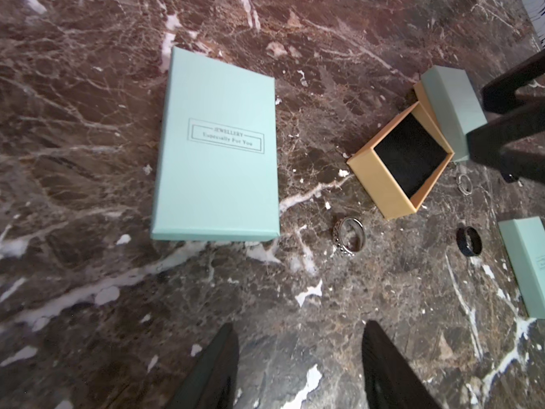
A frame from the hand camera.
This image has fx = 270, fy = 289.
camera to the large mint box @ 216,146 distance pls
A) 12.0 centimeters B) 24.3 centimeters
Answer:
A
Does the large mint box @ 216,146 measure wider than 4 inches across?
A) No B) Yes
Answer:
A
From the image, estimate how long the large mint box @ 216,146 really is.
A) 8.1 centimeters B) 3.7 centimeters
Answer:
A
